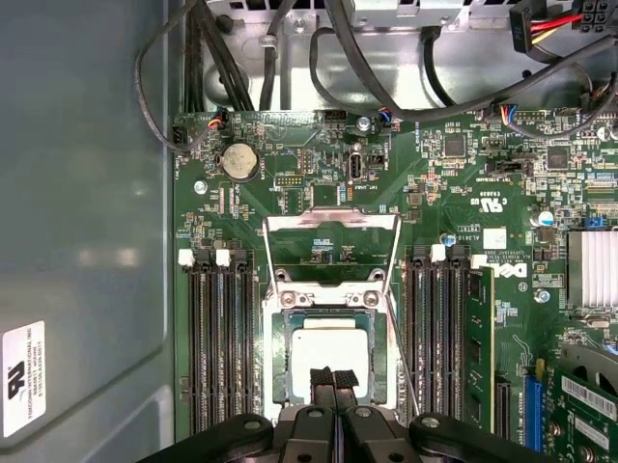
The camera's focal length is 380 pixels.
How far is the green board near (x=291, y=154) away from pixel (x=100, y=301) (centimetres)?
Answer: 12.4 centimeters
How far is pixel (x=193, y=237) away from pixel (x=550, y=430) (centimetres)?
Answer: 22.0 centimeters
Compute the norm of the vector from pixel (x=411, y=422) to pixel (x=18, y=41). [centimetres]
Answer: 15.5 centimeters
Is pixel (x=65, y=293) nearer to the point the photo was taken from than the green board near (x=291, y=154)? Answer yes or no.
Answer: Yes
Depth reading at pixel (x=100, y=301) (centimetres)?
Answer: 15.4 centimeters
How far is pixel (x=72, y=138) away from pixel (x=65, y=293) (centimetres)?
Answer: 5.5 centimeters
